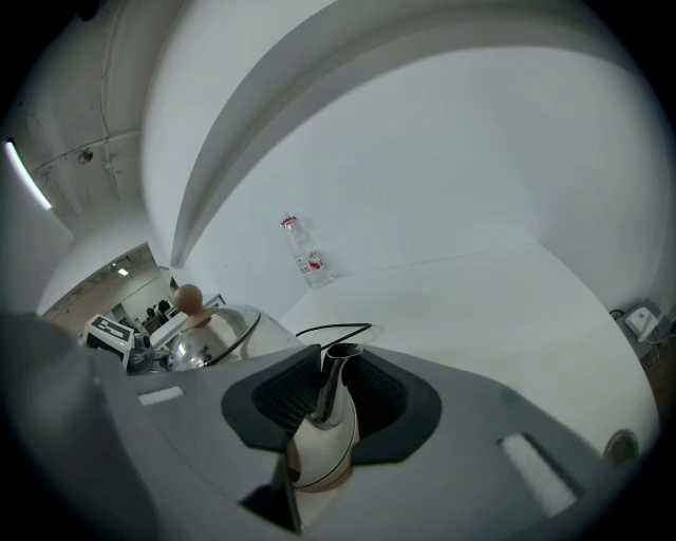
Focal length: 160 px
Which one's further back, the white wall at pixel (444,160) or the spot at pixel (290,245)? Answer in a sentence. Of the two, the white wall at pixel (444,160) and the spot at pixel (290,245), the farther is the spot at pixel (290,245).
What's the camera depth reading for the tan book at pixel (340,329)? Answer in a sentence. This photo doesn't show any tan book.
